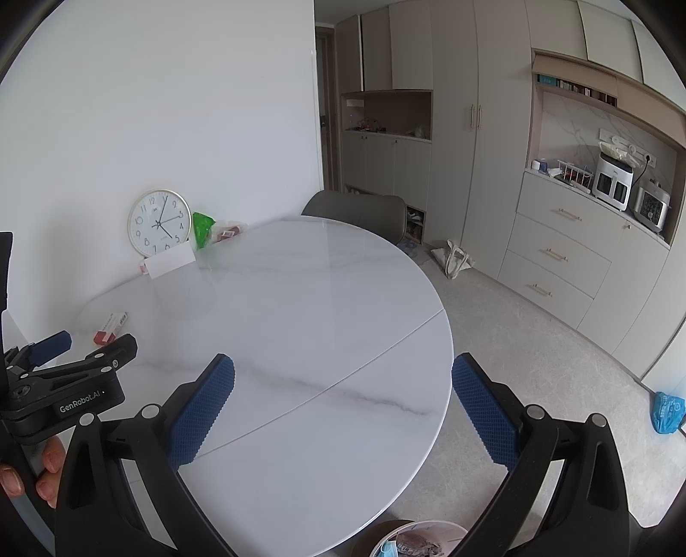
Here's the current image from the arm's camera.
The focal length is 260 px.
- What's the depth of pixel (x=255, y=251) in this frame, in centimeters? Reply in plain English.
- Pixel (x=255, y=251) sits 89.4 centimeters from the camera.
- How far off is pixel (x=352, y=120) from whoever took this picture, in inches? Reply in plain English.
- In camera coordinates, pixel (x=352, y=120) has a depth of 100.7 inches.
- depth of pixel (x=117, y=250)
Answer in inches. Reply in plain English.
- In this image, the depth of pixel (x=117, y=250) is roughly 27.9 inches.
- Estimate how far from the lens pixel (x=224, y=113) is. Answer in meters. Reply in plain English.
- The distance between the lens and pixel (x=224, y=113) is 0.747 meters.
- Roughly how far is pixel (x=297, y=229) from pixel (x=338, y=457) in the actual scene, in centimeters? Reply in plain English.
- The direct distance between pixel (x=297, y=229) and pixel (x=338, y=457) works out to 84.6 centimeters.
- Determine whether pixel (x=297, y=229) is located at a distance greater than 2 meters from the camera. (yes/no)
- No
